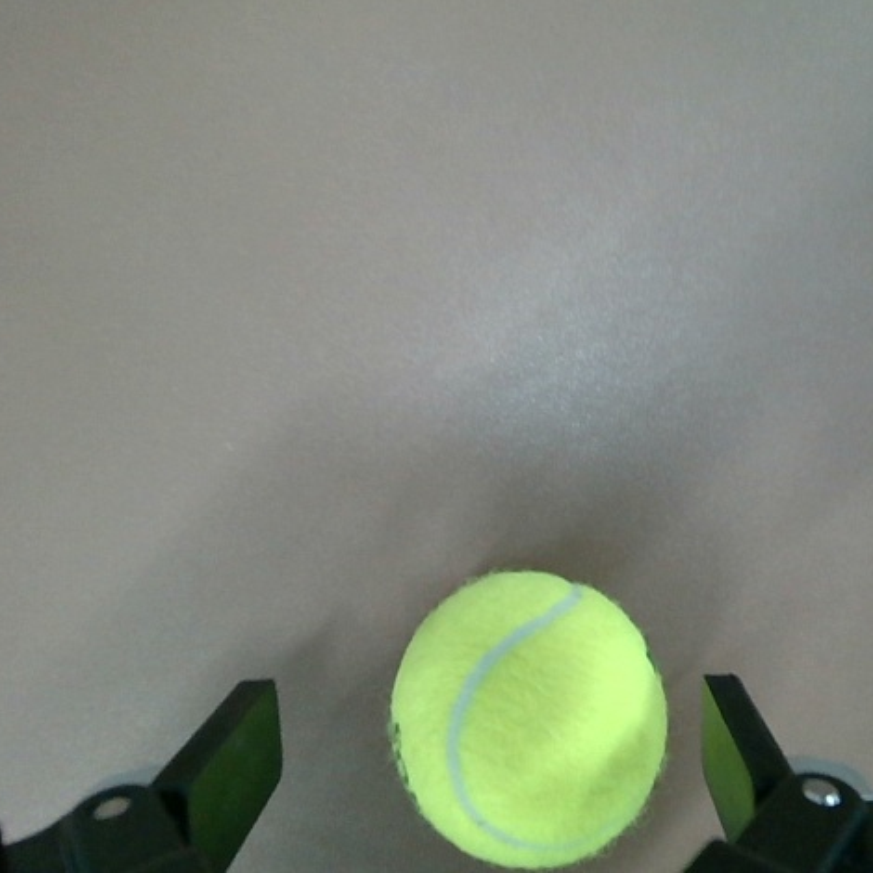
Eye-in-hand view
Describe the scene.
A bright yellow-green tennis ball with a pale curved seam rests on a plain grey surface. Two black gripper fingers reach in from the bottom corners, one on each side of the ball. Soft shadows and a patch of glare show on the surface.
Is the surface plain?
Yes, the surface is plain and has no pattern.
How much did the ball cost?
Can't tell from the photo.
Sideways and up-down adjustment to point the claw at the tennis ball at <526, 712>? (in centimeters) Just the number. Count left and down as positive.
-0.8, 0.3
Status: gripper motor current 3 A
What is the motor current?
3 A
